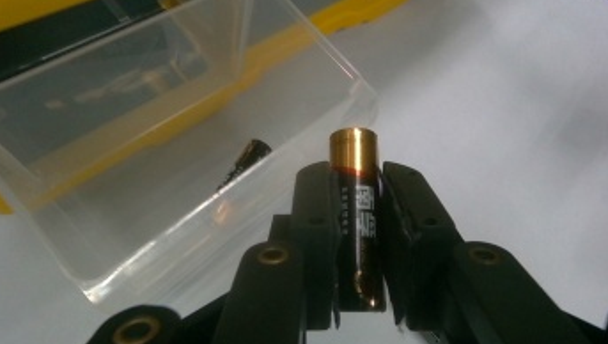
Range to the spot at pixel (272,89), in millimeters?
The spot at pixel (272,89) sits about 263 millimeters away.

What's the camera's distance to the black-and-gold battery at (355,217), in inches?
It's roughly 3.7 inches from the lens.

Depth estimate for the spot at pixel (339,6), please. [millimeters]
It's about 276 millimeters away.

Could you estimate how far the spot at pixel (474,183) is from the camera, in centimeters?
Roughly 27.3 centimeters.

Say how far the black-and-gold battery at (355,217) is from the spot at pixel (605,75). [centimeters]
About 40.0 centimeters.

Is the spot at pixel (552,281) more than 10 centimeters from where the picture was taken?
yes

